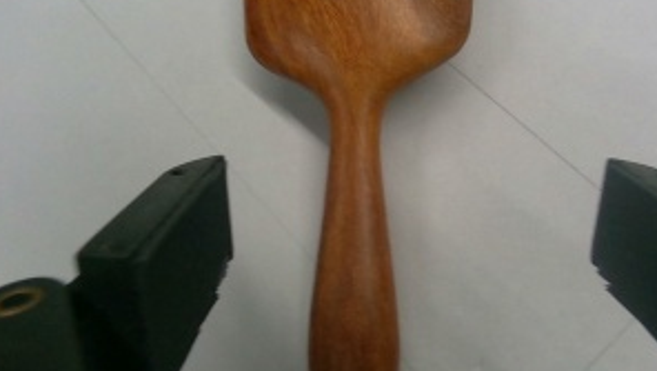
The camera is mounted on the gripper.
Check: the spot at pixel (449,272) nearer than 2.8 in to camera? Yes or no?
No.
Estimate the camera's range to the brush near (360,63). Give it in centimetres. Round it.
16 cm.
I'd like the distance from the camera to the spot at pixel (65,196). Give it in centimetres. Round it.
21 cm.
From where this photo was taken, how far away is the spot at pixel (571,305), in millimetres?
161 mm.
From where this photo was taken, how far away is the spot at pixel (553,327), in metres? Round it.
0.16 m.
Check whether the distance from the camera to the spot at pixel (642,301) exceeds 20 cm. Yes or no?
No.
